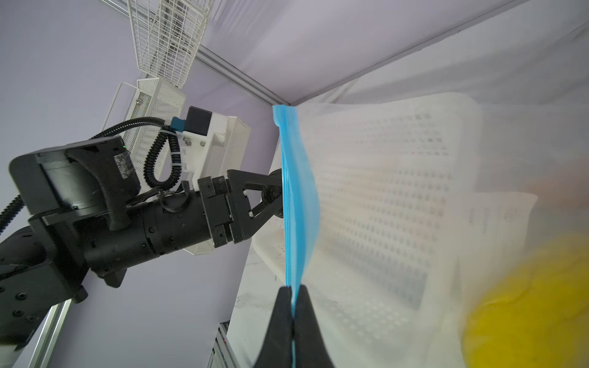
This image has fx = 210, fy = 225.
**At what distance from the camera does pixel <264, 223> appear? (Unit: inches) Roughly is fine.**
9 in

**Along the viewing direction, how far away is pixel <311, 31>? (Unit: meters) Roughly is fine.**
0.44 m

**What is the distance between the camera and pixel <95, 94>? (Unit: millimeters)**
485 mm

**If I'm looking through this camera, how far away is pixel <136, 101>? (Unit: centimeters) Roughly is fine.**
51 cm

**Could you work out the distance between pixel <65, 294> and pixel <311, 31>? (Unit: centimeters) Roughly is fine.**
52 cm

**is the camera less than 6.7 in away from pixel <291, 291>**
Yes

